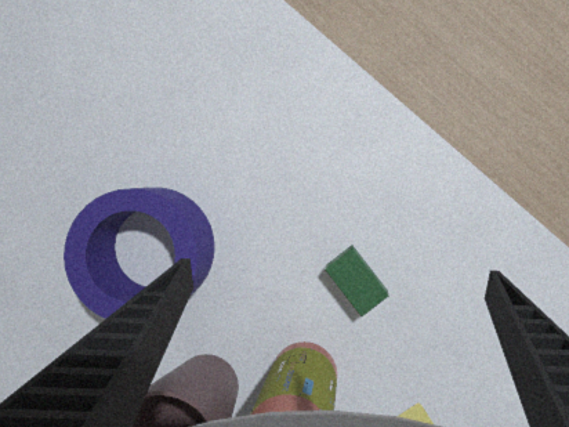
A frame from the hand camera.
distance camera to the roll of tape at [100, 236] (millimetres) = 405
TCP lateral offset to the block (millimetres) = 9 to the right
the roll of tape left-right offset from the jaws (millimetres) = 217 to the left
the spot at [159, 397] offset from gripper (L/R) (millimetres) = 163 to the left
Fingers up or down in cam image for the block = down
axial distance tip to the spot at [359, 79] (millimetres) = 319
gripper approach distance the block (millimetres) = 219
